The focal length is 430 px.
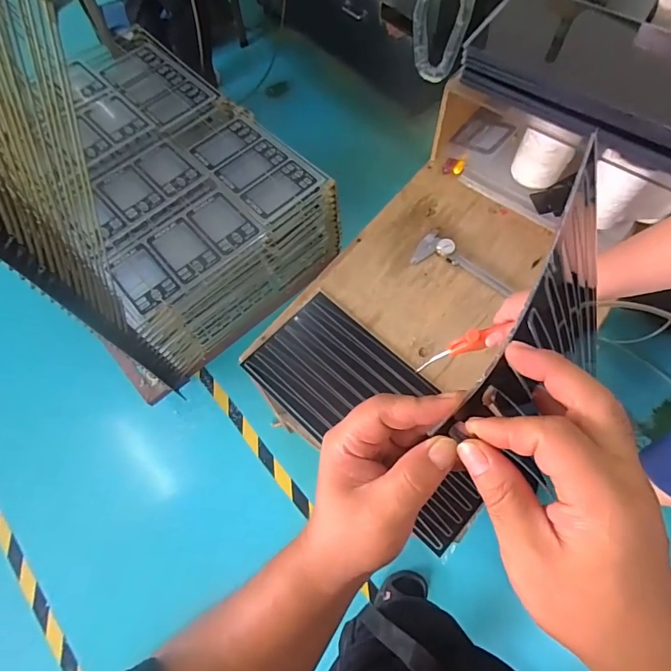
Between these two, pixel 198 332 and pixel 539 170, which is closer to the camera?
pixel 539 170

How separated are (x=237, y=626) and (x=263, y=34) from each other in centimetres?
251.1

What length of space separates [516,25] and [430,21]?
1.168 m

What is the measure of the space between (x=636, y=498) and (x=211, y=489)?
5.334ft

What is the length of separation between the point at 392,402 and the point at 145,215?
1.115 m

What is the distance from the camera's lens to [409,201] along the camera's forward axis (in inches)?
36.84

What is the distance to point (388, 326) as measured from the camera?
0.844m

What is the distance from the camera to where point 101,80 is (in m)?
1.385

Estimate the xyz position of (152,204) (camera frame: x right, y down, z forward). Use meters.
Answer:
(-0.494, -0.354, 1.170)

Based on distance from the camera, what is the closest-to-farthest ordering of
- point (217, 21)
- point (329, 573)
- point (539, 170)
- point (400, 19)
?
1. point (329, 573)
2. point (539, 170)
3. point (400, 19)
4. point (217, 21)

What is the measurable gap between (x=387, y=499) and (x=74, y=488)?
155.1cm

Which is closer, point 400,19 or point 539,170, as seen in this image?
point 539,170

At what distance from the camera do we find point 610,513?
0.177 metres

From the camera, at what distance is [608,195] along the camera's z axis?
0.803 metres

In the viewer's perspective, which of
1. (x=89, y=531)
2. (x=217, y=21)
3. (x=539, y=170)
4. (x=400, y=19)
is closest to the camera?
(x=539, y=170)

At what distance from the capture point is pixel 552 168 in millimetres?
874

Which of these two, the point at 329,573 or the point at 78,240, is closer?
the point at 329,573

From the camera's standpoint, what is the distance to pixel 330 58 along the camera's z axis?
181.3 cm

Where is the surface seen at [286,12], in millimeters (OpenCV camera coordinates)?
(-202, -1330, 1785)

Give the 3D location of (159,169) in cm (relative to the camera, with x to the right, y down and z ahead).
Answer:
(-49.9, -47.1, 123.3)

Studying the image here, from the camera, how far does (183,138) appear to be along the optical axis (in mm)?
1304

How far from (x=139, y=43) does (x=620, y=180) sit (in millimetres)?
1506

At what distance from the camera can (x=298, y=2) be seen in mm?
1731
